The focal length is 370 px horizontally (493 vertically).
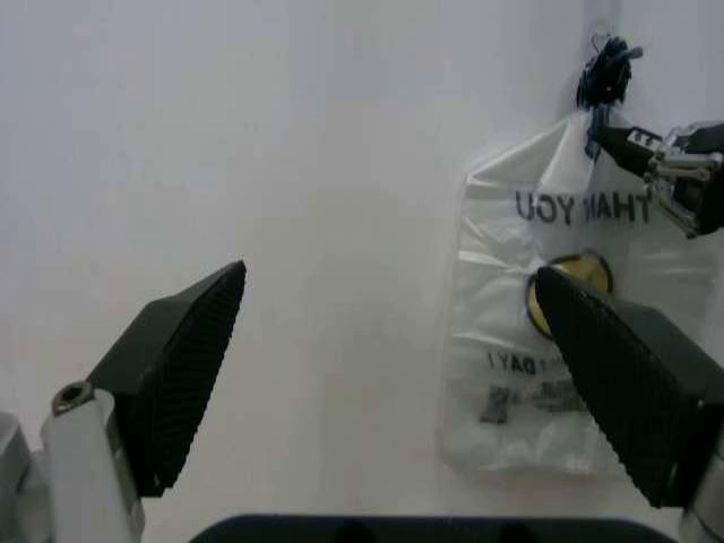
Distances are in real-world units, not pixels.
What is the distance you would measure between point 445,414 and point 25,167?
1.914ft

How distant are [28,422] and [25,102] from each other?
331 millimetres

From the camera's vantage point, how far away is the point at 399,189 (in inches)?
18.13

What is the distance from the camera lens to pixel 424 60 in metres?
0.434

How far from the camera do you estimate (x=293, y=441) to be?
1.723 ft

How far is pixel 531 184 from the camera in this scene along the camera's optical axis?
44.3 centimetres

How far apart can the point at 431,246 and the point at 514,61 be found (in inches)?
7.49

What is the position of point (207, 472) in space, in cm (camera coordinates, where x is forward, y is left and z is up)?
(53.5, 22.3, -21.9)

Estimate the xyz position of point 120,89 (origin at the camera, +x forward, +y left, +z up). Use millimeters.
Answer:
(438, 288, 165)

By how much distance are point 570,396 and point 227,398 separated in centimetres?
47.1

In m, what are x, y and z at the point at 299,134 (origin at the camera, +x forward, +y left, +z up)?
(0.448, 0.074, 0.127)

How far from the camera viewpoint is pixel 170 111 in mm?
443

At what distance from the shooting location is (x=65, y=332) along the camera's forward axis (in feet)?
1.621

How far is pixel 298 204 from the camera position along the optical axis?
1.519 ft

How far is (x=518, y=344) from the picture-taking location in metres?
0.466

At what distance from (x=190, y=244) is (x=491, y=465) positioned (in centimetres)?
45.1

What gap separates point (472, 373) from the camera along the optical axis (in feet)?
1.542

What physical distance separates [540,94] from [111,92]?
20.36 inches
